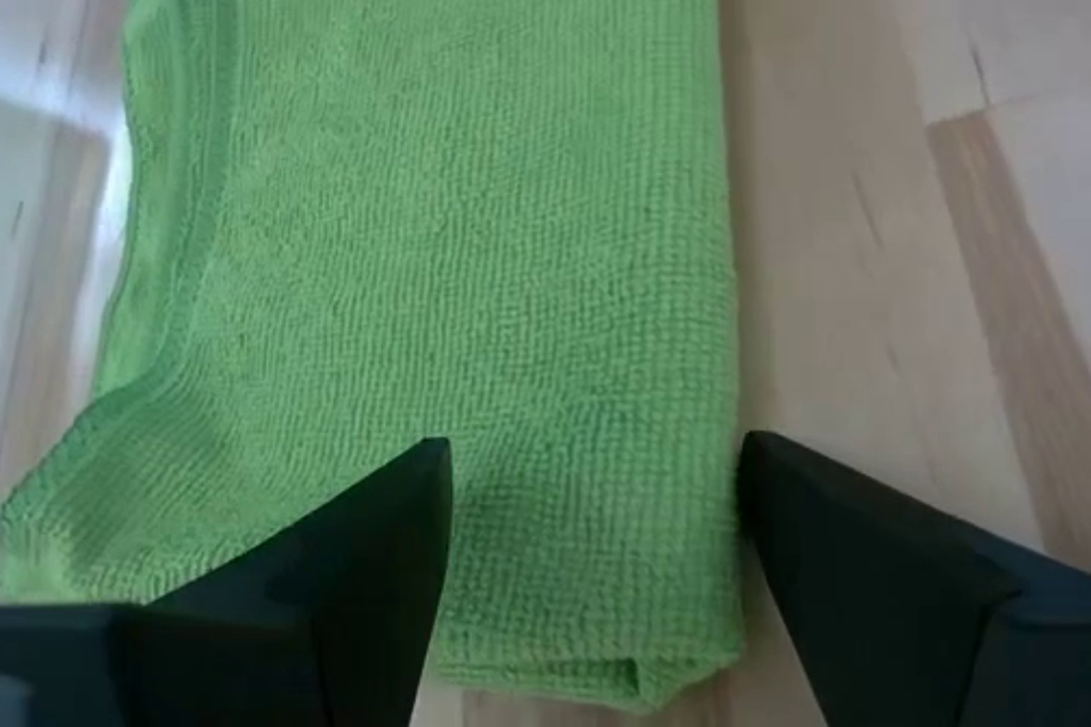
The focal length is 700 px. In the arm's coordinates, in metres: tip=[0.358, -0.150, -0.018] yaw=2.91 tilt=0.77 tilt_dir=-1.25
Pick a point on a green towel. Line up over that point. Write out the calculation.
Green towel: at (429, 252)
Spot straight below the gripper: (594, 467)
Offset right in the image: about -0.034 m
Offset up in the image: about 0.045 m
Image right, in the arm's axes = (cos(yaw), sin(yaw)) = (cos(2.91), sin(2.91)) = (-0.973, 0.230)
Image up, in the arm's axes = (-sin(yaw), cos(yaw)) = (-0.230, -0.973)
Move = offset right * image right + offset up * image up = -0.034 * (-0.973, 0.230) + 0.045 * (-0.230, -0.973) = (0.023, -0.052) m
Goal = tip + move = (0.358, -0.150) + (0.023, -0.052) = (0.381, -0.202) m
Length of the move = sqrt(0.023^2 + (-0.052)^2) = 0.057 m
Lined up before moving (within 0.02 m)? 0.057 >= 0.02, so no
